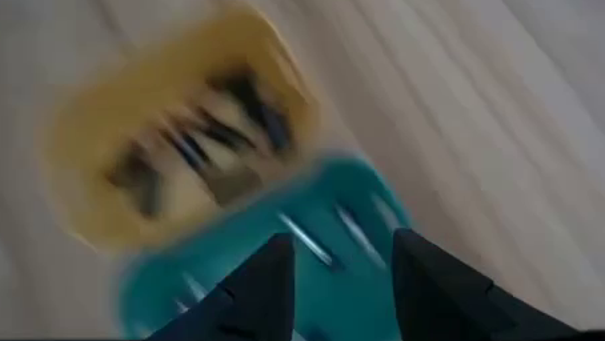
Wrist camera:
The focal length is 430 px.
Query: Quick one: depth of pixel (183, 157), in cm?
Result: About 29.2 centimetres
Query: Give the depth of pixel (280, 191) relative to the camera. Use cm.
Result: About 26.9 centimetres
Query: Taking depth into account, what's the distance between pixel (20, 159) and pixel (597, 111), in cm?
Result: About 39.7 centimetres
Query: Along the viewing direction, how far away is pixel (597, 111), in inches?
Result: About 11.4 inches
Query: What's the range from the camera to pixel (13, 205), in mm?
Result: About 295 millimetres
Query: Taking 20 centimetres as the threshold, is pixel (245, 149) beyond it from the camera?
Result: Yes
